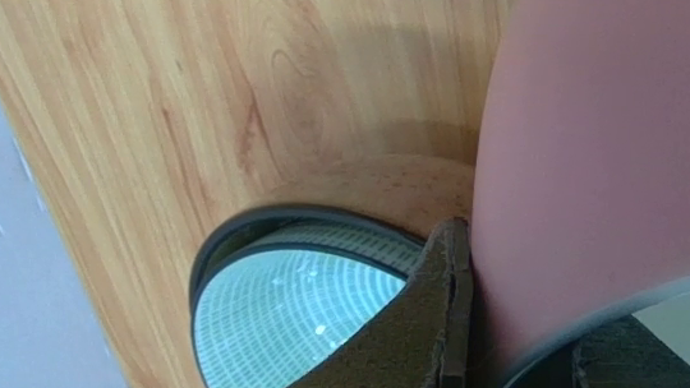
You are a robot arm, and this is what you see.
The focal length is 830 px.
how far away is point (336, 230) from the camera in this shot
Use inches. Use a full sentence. The distance between the lens and point (336, 230) is 7.7 in.
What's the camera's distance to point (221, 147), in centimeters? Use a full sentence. Point (221, 147) appears at a camera distance of 31.2 cm.
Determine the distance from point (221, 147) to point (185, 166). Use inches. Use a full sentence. distance from point (221, 147) to point (185, 166) is roughly 1.0 in
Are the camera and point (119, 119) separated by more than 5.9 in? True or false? true
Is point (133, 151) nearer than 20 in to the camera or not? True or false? true
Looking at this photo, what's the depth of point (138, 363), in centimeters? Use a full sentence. In camera coordinates, point (138, 363) has a depth of 44.3 cm.
